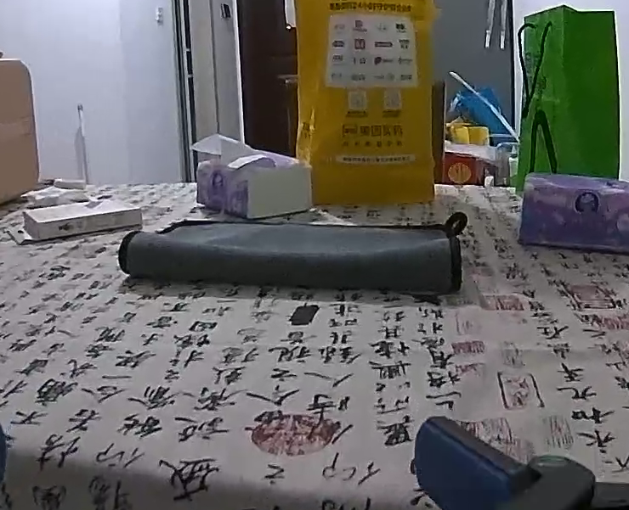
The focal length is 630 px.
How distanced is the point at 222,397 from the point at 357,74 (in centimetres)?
53.9

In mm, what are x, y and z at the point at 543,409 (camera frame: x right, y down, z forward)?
(125, 81, 316)

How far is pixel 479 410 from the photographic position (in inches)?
12.47

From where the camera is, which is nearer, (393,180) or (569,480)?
(569,480)

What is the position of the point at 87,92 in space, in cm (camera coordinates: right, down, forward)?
(-113.5, -84.1, 300.4)

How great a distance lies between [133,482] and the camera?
26.2 cm

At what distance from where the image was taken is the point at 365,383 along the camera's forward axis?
350 mm

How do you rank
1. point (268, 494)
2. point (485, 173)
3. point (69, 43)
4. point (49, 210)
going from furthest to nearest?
point (69, 43)
point (485, 173)
point (49, 210)
point (268, 494)

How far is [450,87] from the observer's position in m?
3.135

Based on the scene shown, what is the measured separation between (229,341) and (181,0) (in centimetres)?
401.6

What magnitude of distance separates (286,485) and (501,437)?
0.109 meters

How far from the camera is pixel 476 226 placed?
28.06 inches

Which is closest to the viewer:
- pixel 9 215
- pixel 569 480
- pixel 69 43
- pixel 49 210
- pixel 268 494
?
pixel 569 480

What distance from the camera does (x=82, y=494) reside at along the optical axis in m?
0.266

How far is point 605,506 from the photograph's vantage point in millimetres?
81

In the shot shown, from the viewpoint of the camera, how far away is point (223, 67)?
15.430 feet

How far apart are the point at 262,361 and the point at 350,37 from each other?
509 mm

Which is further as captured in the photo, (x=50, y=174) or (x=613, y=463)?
(x=50, y=174)

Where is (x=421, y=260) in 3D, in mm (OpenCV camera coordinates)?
(84, 4, 492)

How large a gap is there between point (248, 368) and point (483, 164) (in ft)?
6.543

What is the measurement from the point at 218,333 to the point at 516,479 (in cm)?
34.0

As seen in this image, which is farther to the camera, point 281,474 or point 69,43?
point 69,43

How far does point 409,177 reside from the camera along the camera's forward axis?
2.736 ft
